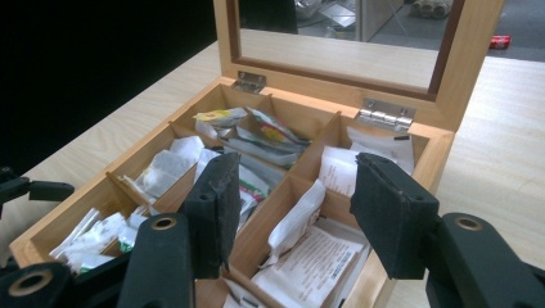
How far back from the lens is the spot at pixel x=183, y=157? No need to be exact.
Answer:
About 0.23m from the camera.
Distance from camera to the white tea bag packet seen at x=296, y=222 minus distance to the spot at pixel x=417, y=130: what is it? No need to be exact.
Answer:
Approximately -0.03m.
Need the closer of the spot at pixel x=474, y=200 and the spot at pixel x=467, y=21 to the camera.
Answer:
The spot at pixel x=467, y=21 is the nearer one.
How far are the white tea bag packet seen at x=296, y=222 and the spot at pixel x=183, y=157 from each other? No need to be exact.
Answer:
My estimate is 0.12m.
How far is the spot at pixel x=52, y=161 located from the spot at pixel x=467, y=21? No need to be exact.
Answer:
I'd say 0.49m.
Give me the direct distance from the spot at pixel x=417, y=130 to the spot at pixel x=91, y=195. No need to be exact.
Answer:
Around 0.25m, point to point.
